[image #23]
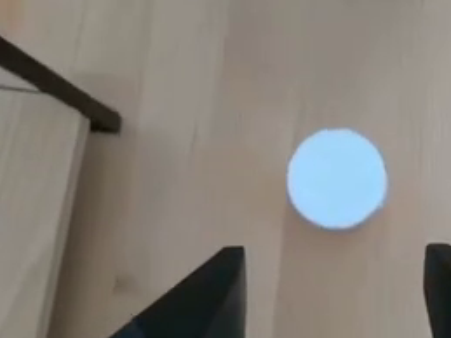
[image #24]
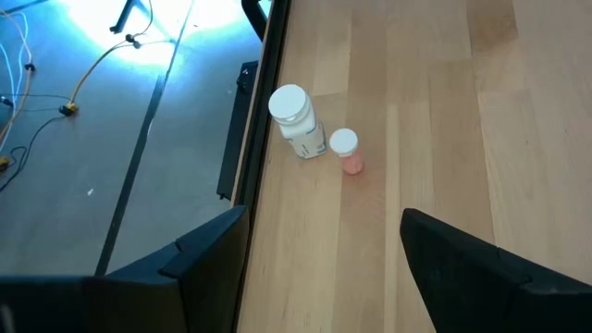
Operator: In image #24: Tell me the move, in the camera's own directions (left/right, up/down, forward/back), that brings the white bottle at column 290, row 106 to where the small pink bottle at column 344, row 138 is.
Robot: Right by 0.051 m / down by 0.032 m / back by 0.008 m.
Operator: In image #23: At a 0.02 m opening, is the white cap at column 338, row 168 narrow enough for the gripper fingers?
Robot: No.
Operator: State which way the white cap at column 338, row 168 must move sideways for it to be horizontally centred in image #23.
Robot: Left.
